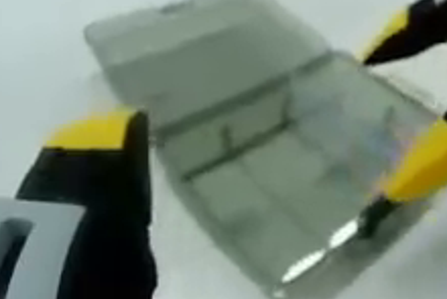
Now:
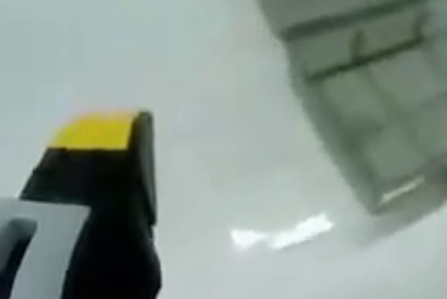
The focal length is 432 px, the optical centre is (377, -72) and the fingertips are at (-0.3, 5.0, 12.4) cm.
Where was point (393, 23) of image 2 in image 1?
[259, 109]
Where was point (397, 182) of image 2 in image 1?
[289, 272]
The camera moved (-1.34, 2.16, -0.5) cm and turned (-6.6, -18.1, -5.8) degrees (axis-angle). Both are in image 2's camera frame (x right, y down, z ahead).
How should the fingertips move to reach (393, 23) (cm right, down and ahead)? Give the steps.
Match in image 1: (259, 109)
Lens distortion: too large to triangulate
Depth: about 30.0 cm
Right of the camera = (x - centre x) * depth / focal length = (393 - 377) * 30.0 / 432 = 1.1 cm
Down from the camera = (y - centre y) * depth / focal length = (23 - (-72)) * 30.0 / 432 = 6.6 cm
Offset = (right, down, depth) - fingertips = (1.1, 6.6, 30.0) - (-0.3, 5.0, 12.4) = (1.4, 1.6, 17.6) cm
Between the fingers? no
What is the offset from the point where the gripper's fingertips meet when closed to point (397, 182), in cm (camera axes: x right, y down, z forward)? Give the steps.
Match in image 1: (289, 272)
Lens distortion: too large to triangulate
Depth: about 17.6 cm
Right of the camera: about 0.9 cm
Down from the camera: about 11.8 cm
Offset = (right, down, depth) - fingertips = (0.9, 11.8, 17.6) - (-0.3, 5.0, 12.4) = (1.2, 6.8, 5.2) cm
Between the fingers? no
